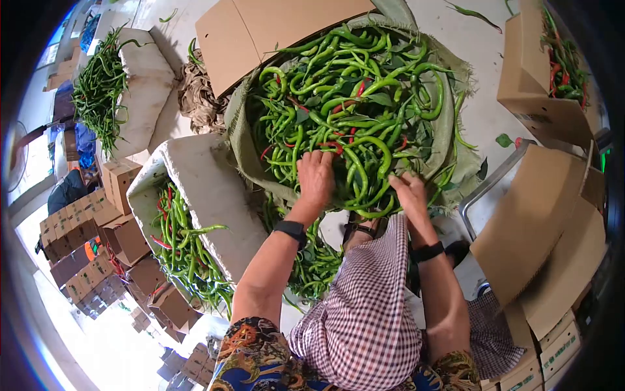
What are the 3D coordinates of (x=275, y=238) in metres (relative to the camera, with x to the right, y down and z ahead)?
(-0.069, 0.072, 0.355)

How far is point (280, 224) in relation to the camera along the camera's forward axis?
0.386 meters

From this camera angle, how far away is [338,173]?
1.529 ft

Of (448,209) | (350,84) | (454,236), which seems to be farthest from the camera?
(454,236)

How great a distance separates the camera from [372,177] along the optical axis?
18.23 inches

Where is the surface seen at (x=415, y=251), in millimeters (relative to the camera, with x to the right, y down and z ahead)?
(194, 99, 334)

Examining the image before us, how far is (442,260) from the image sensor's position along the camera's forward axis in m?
0.280

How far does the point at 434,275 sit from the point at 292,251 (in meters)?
0.263

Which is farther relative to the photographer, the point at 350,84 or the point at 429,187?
the point at 429,187

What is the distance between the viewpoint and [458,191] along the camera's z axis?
17.64 inches

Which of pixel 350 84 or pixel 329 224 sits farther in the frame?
pixel 329 224

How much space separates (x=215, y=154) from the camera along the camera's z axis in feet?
1.718

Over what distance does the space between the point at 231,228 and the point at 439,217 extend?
609 mm

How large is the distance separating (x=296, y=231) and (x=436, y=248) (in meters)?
0.259

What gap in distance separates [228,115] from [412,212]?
497mm

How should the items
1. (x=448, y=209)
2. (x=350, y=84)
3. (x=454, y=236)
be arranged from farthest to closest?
(x=454, y=236), (x=448, y=209), (x=350, y=84)

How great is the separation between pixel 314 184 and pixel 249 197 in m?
0.292

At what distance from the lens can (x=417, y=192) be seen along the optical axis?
34.4 cm

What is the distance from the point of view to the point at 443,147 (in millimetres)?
389

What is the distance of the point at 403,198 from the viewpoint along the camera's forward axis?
0.347 meters

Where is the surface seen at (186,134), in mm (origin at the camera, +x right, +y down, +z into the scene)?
(-474, -242, 611)

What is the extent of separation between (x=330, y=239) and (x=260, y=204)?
0.832 feet
